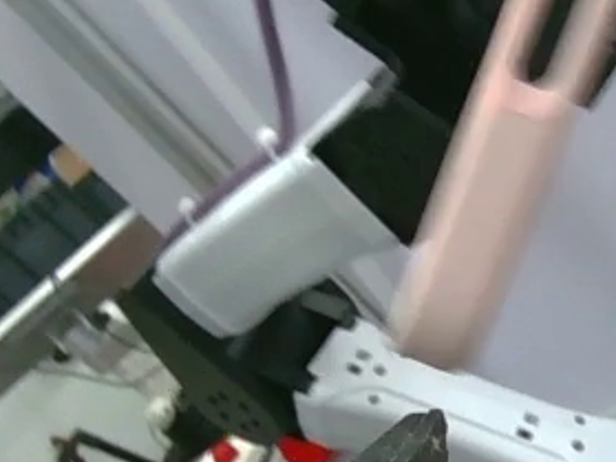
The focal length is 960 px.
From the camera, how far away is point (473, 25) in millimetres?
313

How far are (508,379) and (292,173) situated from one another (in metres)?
0.51

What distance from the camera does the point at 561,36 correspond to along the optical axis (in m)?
0.12

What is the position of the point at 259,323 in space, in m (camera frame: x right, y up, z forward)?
(-0.024, -0.051, 0.545)

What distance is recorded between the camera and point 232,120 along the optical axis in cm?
88.4

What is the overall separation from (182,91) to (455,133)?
56.4 centimetres

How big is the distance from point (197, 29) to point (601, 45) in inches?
30.33

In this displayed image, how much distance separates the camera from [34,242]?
316.6cm

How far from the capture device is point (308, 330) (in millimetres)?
554

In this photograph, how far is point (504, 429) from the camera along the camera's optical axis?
19.69 inches

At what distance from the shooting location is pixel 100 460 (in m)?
2.35

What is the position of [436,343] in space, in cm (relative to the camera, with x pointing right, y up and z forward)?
(1.7, -1.5, 12.9)

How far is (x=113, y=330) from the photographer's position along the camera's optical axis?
1285 mm

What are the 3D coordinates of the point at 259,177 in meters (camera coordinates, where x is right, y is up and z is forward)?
(-0.019, 0.023, 0.449)

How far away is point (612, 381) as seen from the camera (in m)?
0.82
